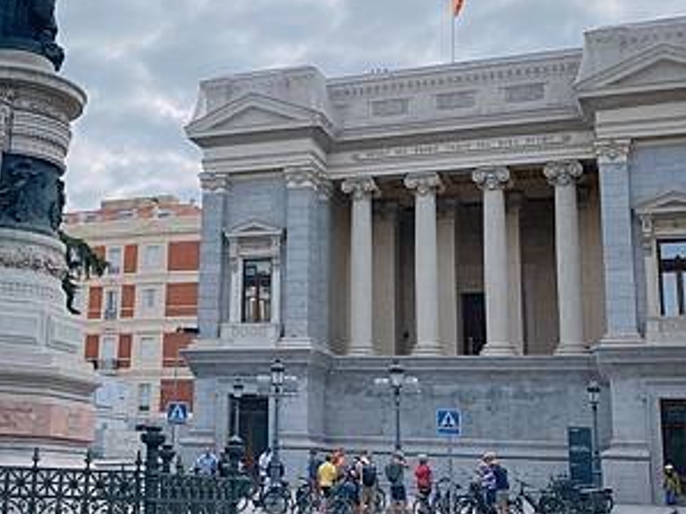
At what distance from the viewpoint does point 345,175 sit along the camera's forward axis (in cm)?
4465

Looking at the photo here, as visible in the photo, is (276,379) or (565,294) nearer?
(276,379)

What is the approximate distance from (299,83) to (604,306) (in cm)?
1507

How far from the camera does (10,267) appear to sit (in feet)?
40.3

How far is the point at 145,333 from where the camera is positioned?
2514 inches

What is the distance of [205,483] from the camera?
1162cm

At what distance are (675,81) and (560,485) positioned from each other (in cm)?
1544

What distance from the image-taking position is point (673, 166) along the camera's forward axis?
1556 inches

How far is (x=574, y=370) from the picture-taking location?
131ft

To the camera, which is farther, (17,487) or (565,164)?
(565,164)

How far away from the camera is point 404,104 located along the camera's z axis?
44595 millimetres

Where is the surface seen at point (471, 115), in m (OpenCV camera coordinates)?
(5.09, -5.68, 42.94)

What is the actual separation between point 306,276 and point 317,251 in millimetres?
1482

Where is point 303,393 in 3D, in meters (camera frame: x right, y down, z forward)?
(-1.52, 5.20, 40.57)

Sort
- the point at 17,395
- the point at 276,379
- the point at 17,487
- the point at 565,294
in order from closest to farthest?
the point at 17,487 < the point at 17,395 < the point at 276,379 < the point at 565,294

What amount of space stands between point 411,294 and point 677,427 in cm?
1353

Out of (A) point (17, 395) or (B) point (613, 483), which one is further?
(B) point (613, 483)

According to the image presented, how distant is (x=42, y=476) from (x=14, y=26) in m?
6.49

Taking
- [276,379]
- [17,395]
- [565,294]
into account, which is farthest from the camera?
[565,294]

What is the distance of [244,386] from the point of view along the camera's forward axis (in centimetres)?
4129

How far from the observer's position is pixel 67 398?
1225 cm

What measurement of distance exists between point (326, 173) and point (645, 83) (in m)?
12.9

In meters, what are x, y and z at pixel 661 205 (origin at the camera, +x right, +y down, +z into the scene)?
(11.20, -1.87, 39.05)
